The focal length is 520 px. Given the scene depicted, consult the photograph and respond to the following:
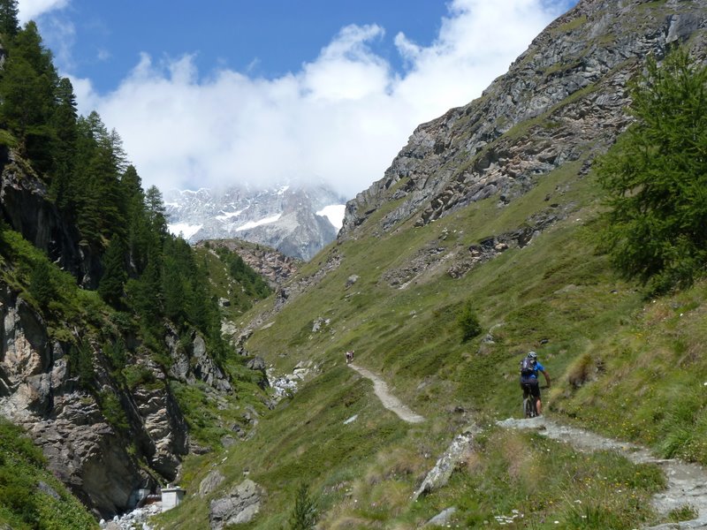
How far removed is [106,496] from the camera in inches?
1414

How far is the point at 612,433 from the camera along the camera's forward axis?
43.7 ft

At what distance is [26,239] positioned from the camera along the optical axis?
45438 mm

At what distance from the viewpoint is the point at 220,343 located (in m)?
77.8

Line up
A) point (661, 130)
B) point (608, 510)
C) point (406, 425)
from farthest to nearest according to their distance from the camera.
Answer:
1. point (406, 425)
2. point (661, 130)
3. point (608, 510)

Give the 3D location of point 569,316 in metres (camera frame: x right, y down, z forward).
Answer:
(12.86, 3.08, 30.91)

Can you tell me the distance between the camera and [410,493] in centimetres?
1527

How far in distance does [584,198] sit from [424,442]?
67511 millimetres

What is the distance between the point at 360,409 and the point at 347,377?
14351 mm

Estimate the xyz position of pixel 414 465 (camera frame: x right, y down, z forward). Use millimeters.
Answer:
(2016, 6666, 17297)

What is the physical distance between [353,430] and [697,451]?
68.6ft

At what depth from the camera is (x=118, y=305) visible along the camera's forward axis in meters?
53.3

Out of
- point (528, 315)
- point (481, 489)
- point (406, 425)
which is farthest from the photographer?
point (528, 315)

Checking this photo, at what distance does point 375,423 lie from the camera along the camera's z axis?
2877 centimetres

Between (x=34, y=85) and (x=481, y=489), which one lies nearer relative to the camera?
(x=481, y=489)

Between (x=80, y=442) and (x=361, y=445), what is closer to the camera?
(x=361, y=445)

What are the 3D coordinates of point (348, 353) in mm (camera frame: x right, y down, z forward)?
(-559, 10212, 59719)

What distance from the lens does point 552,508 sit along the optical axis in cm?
979

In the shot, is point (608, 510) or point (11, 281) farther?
point (11, 281)

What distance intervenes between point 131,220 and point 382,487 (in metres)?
63.9

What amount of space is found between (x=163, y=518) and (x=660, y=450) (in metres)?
31.9

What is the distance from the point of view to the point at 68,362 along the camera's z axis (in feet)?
119

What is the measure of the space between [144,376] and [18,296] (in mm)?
14720
